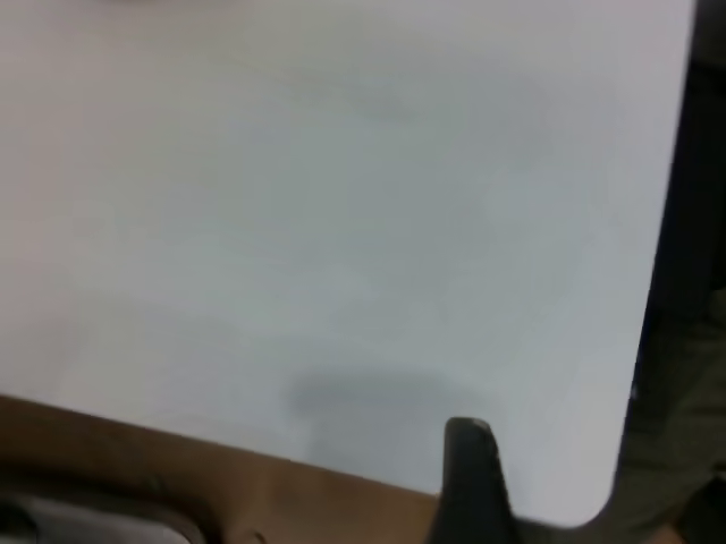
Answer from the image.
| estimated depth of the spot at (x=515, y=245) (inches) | 19 |
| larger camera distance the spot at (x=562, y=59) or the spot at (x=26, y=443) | spot at (x=26, y=443) |
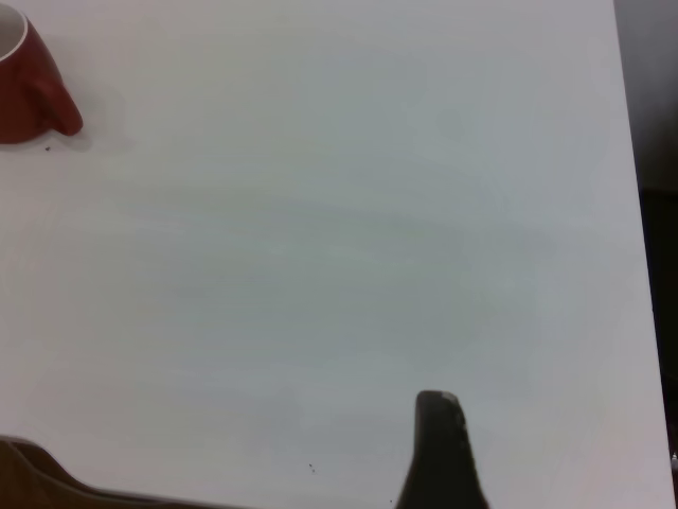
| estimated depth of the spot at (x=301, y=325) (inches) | 20 |
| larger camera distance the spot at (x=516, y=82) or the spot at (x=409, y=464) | spot at (x=516, y=82) |
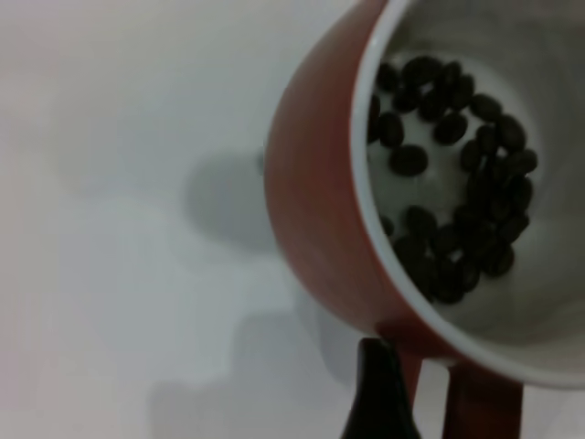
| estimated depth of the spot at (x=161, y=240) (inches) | 7 |
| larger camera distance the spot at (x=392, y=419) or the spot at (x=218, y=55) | spot at (x=218, y=55) |
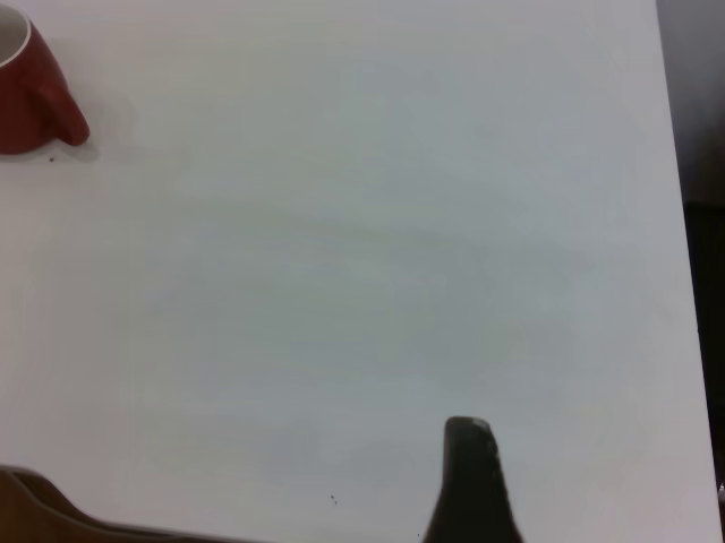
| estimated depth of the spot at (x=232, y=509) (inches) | 17 |
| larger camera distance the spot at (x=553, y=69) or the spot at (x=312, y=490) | spot at (x=553, y=69) |
